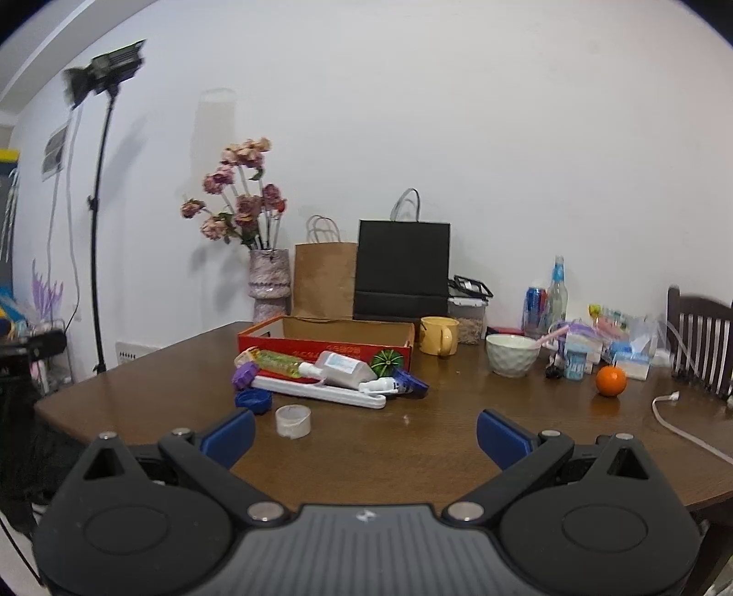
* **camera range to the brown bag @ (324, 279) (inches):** 39.1
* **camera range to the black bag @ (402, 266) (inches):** 35.4
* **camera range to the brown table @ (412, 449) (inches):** 15.3
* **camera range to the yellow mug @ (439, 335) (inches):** 30.6
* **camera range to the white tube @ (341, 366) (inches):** 20.5
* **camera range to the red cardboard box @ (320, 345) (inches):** 23.6
